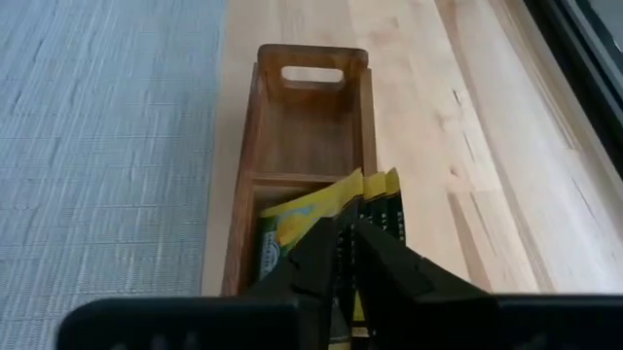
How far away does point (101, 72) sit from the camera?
0.847 feet

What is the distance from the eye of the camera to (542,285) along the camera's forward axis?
0.206m

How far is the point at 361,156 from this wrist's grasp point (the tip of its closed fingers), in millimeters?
88

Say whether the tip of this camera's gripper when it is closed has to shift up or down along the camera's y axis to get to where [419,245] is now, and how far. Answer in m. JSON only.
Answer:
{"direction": "down", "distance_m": 0.029}

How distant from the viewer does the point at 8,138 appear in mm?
229

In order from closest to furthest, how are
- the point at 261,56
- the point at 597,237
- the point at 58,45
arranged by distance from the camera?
the point at 261,56, the point at 597,237, the point at 58,45

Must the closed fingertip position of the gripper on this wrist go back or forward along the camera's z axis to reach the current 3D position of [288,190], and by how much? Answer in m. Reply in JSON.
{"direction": "forward", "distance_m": 0.067}

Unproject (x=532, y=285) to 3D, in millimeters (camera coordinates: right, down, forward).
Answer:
(142, 73, 205)

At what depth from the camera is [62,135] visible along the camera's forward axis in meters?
0.232

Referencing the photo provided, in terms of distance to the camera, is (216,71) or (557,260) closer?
(557,260)

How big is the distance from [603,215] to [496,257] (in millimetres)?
93

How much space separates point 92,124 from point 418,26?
0.966 ft

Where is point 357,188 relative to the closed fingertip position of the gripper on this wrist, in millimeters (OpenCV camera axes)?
(9, -12, 45)

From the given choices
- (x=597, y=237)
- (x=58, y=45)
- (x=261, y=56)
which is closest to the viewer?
(x=261, y=56)

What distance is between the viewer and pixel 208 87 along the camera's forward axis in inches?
10.16

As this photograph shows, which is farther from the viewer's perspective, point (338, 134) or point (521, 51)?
point (521, 51)

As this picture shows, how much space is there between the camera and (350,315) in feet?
0.343

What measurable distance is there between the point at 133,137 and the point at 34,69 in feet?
0.372

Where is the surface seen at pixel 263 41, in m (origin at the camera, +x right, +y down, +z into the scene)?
(-0.048, -0.121, 0.282)

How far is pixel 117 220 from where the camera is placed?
0.209 m

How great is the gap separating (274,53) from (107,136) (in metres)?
0.144

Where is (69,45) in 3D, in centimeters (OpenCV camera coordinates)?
(-21.4, -11.2, 26.8)

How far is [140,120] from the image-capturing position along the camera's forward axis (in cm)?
24.1

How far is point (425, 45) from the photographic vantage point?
0.291 metres

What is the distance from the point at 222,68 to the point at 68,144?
12.9 centimetres

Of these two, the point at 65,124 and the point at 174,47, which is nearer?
the point at 65,124

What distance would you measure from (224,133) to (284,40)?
108 millimetres
